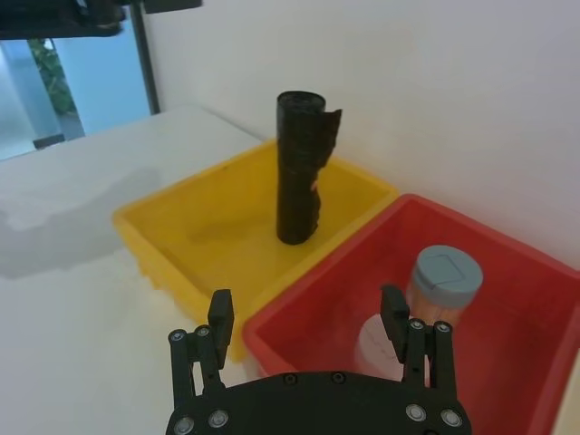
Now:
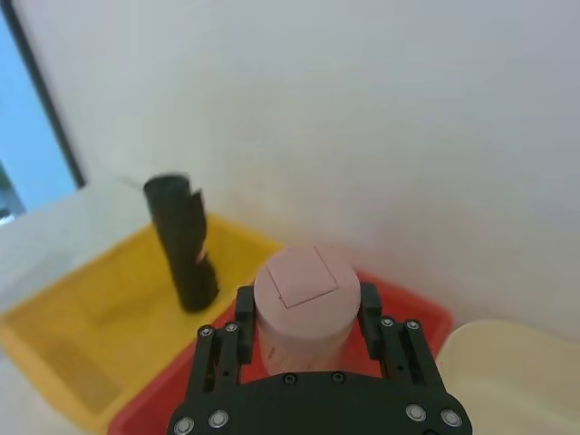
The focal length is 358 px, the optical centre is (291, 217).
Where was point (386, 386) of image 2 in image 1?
on the gripper
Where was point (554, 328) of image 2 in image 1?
out of view
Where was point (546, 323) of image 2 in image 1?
out of view
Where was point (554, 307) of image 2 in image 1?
out of view
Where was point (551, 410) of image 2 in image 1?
out of view
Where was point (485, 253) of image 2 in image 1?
out of view
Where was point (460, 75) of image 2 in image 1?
out of view
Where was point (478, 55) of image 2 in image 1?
out of view
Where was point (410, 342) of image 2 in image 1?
on the gripper
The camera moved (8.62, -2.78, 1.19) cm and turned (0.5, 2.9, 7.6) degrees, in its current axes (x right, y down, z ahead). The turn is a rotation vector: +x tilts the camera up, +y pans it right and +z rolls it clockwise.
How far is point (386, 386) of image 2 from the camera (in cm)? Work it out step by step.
Same point in image 1: it moves with the camera, so can't triangulate
Depth ≈ 10.7 cm
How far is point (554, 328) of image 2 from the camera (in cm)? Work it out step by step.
Same point in image 1: out of view, so can't triangulate
Depth ≈ 30.7 cm
